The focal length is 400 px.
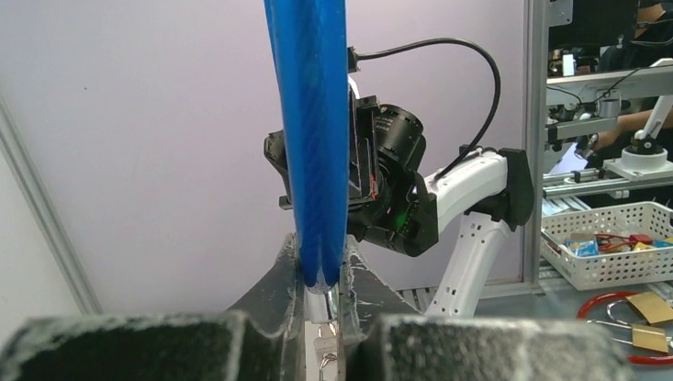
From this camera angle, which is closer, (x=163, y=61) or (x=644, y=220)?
(x=163, y=61)

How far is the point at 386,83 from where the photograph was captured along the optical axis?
29.08 inches

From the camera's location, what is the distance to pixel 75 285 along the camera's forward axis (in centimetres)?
89.2

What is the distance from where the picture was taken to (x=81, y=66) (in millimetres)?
743

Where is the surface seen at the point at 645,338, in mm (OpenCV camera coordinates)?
(519, 248, 662)

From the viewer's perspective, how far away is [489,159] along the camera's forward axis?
54.2 centimetres

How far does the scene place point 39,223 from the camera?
0.832 metres

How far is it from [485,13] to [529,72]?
13.2 cm

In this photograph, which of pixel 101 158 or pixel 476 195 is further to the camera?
pixel 101 158

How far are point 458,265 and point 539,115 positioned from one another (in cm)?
35.5

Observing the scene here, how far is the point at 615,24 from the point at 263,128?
27.46 inches

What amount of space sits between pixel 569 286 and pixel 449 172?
1.711 feet

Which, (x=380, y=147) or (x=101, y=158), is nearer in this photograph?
(x=380, y=147)

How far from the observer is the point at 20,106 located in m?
0.770

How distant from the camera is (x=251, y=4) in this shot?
27.63 inches

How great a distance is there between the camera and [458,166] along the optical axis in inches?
20.50

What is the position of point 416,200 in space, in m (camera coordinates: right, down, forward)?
(0.084, 0.011, 0.416)

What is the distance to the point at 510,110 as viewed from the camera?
0.751 metres

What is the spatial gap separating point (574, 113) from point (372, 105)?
2.516 ft

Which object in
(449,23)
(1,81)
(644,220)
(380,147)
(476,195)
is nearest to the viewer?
(380,147)

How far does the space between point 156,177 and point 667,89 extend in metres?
1.088

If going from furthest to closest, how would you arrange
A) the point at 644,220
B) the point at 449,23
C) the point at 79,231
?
the point at 644,220
the point at 79,231
the point at 449,23

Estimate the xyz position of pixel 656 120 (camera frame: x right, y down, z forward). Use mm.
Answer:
(945, -206, 1177)
